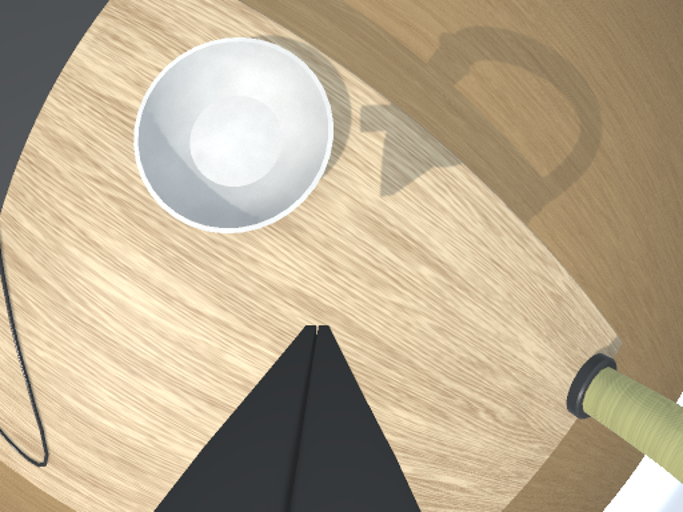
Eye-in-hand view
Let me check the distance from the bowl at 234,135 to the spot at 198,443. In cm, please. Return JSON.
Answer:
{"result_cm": 25.0}
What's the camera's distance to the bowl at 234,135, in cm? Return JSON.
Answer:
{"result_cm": 21.6}
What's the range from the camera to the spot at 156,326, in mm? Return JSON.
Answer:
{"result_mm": 227}
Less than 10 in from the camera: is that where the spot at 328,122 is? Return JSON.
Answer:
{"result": true}
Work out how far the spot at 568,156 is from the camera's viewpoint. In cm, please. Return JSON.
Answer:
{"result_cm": 117.4}
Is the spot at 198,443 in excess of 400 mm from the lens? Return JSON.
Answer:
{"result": false}
